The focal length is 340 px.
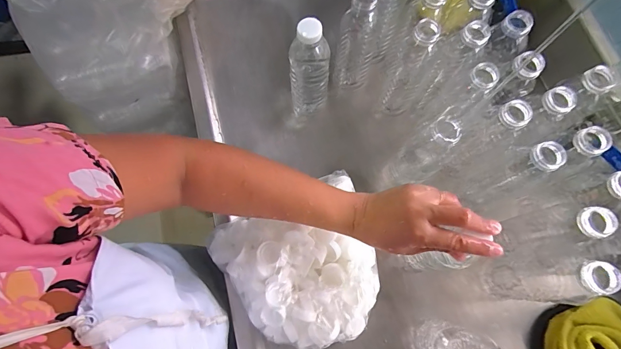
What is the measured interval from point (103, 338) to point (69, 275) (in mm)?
48

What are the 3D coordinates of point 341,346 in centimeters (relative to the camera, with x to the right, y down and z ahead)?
(4.2, 24.0, 46.0)

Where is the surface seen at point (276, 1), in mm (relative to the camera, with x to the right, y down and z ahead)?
(-67, -336, 663)

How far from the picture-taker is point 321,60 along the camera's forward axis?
1.579 ft

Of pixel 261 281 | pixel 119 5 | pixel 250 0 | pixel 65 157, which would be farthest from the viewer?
pixel 250 0

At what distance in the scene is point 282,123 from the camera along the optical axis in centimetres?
58.4

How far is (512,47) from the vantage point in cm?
46.6

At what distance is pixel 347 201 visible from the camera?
383 mm

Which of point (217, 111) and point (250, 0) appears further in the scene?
point (250, 0)

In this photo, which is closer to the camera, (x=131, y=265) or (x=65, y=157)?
(x=65, y=157)

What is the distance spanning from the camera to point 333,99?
62.0 centimetres

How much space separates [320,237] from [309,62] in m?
0.247

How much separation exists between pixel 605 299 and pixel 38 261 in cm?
65.5

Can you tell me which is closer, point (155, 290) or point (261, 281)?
point (155, 290)

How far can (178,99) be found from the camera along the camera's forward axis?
2.114 feet

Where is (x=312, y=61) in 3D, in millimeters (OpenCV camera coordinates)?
(2, -160, 481)

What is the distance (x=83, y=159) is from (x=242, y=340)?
1.113ft

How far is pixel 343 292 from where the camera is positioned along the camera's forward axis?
417 millimetres

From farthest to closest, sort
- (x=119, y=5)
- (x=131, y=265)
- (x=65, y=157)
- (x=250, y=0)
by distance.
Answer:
1. (x=250, y=0)
2. (x=119, y=5)
3. (x=131, y=265)
4. (x=65, y=157)

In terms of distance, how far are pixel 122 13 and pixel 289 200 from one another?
14.72 inches

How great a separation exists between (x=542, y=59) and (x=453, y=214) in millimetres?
243

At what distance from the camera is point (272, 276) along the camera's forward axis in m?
0.414

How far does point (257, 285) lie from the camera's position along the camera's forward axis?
1.374 ft
